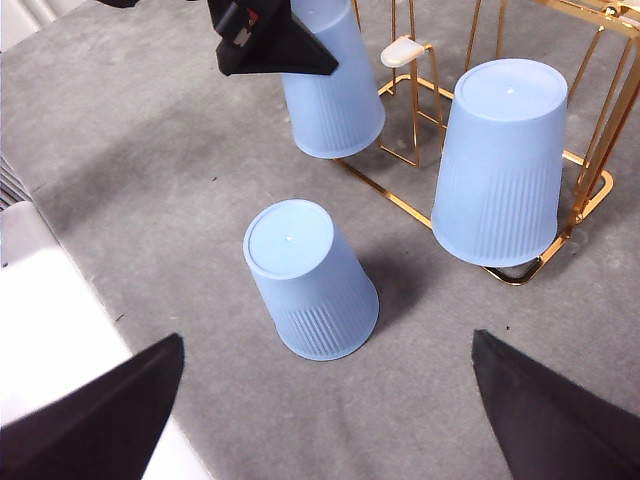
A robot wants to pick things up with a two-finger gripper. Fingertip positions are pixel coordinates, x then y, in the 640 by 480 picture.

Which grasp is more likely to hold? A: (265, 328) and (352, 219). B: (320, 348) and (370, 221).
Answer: A

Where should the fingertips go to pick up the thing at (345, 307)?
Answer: [[248, 305], [365, 241]]

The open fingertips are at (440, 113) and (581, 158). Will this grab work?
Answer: Yes

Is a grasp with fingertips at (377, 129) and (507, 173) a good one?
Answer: No

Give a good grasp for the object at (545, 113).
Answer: [[435, 148], [573, 134]]

